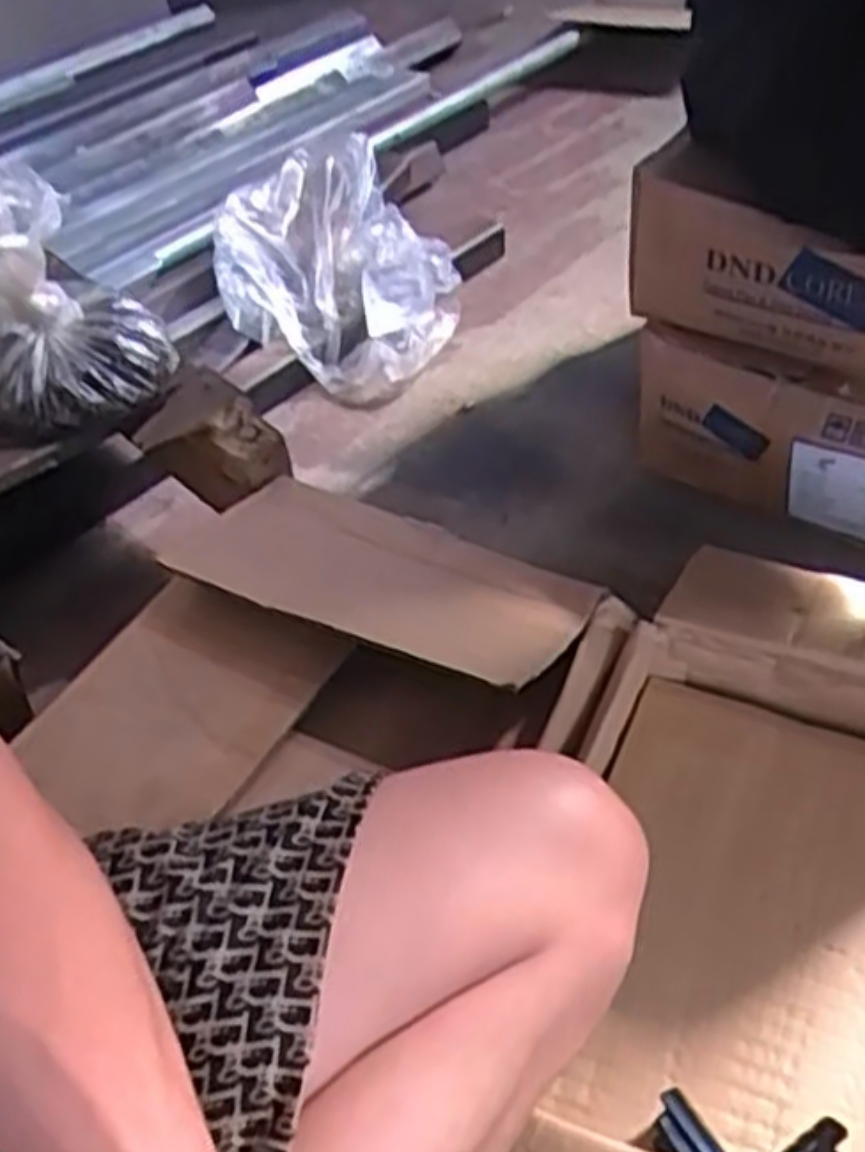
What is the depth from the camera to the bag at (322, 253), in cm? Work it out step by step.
Edges: (245, 187), (397, 394)
Actual size across the view ≈ 25.7 cm
Size in the image = √((397 − 245)² + (394 − 187)²) = 257 px
Focal length ≈ 1130 px
Depth = focal length × actual size / size in the image = 1130 × 25.7 / 257 = 113.0 cm
